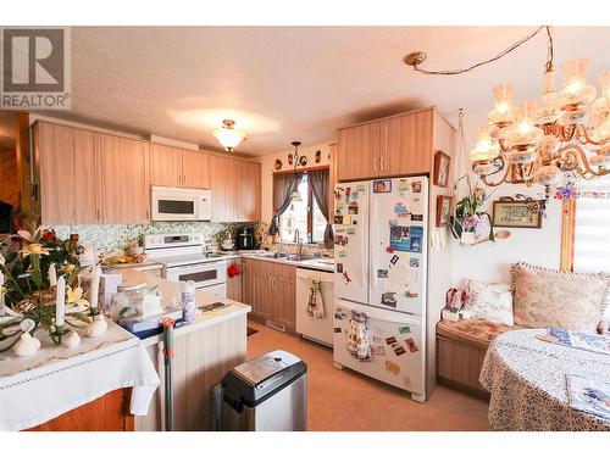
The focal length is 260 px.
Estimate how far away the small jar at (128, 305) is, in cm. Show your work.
Endpoints: (128, 284), (128, 317)
True size ≈ 15.9 cm
Size in pixels = 317 − 284 = 33 px
Distance = focal length × true size / size in pixels = 260 × 15.9 / 33 = 125.3 cm
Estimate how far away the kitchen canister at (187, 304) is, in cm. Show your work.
Endpoints: (188, 280), (188, 322)
True size ≈ 21.4 cm
Size in pixels = 322 − 280 = 42 px
Distance = focal length × true size / size in pixels = 260 × 21.4 / 42 = 132.5 cm
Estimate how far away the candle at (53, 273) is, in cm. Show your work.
Endpoints: (51, 263), (53, 286)
True size ≈ 9.4 cm
Size in pixels = √((53 − 51)² + (286 − 263)²) = 23 px
Distance = focal length × true size / size in pixels = 260 × 9.4 / 23 = 106.3 cm
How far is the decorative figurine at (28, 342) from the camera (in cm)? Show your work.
Endpoints: (14, 346), (40, 345)
True size ≈ 9.3 cm
Size in pixels = √((40 − 14)² + (346 − 345)²) = 26 px
Distance = focal length × true size / size in pixels = 260 × 9.3 / 26 = 93.0 cm
